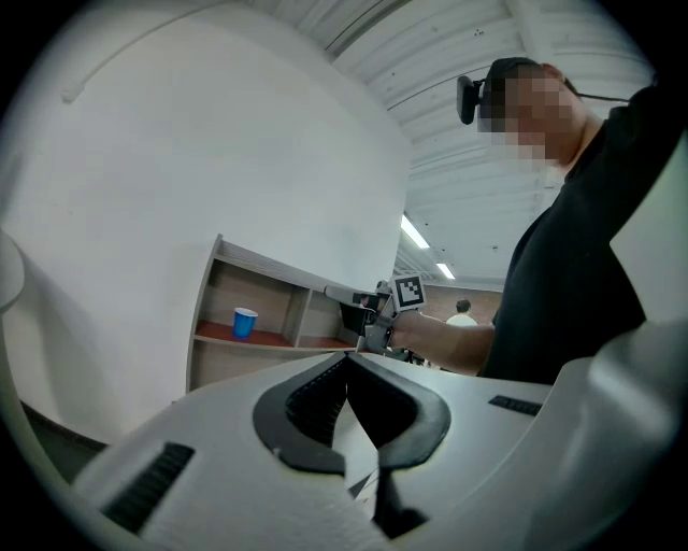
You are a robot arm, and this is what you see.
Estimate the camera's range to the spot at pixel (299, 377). 7.5 centimeters.
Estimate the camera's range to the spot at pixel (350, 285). 83.9 centimeters.
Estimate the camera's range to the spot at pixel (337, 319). 77.9 centimeters.
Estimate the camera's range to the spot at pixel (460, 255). 340.8 centimeters.
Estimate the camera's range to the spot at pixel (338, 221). 76.4 centimeters.
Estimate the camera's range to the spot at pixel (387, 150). 104.1 centimeters.
